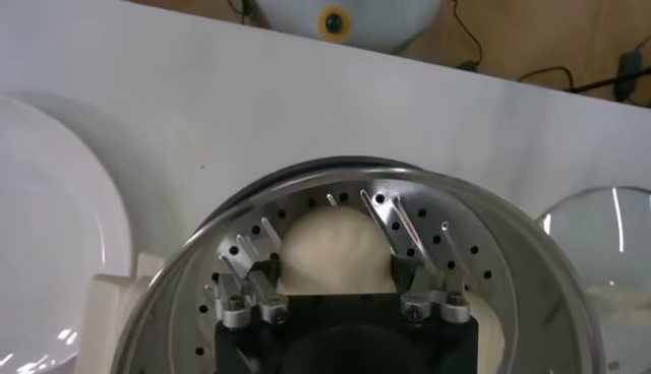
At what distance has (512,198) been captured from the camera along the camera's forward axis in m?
0.42

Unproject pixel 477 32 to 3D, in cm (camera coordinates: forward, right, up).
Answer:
(103.8, 46.7, 50.3)

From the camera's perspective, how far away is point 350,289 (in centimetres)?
22.9

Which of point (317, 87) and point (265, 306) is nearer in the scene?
point (265, 306)

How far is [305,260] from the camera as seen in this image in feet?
0.76

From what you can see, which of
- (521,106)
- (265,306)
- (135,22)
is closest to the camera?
(265,306)

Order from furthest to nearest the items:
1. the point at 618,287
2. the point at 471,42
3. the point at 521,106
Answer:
1. the point at 471,42
2. the point at 618,287
3. the point at 521,106

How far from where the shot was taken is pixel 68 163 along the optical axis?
35.3 centimetres

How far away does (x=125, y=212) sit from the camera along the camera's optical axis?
35.6 cm

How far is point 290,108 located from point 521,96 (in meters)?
0.28

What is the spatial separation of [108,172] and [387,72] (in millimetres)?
336

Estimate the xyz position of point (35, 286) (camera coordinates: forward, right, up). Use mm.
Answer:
(378, -334, -106)

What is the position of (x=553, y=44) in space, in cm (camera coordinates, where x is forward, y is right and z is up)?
(107.4, 73.2, 48.2)

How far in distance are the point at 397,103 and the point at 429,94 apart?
0.132ft

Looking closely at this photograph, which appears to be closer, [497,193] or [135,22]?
[135,22]

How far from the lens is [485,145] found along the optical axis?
40.7 cm

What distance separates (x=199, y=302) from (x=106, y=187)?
189 mm

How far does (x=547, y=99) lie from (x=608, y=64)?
1008 millimetres

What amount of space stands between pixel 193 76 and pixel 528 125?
0.40m

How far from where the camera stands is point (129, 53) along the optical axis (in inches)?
14.15

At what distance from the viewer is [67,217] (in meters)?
0.37

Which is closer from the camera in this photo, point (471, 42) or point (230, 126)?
point (230, 126)

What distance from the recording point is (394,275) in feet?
0.76
